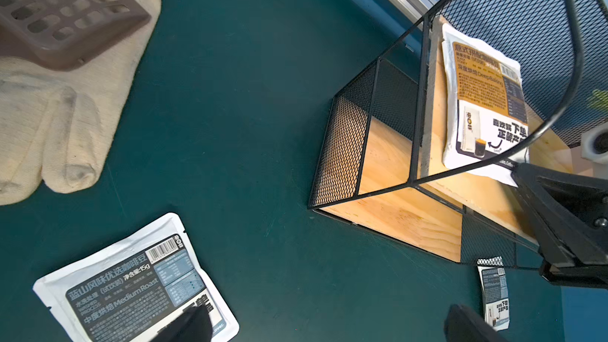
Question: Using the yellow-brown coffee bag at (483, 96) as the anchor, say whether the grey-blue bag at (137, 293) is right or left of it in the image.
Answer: Left.

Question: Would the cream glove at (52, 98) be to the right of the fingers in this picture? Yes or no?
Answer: No.

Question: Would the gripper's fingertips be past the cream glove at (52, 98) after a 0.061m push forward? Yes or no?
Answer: No.

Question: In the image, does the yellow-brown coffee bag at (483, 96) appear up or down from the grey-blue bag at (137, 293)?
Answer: Up.

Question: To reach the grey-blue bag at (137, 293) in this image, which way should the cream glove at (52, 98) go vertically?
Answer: Down.

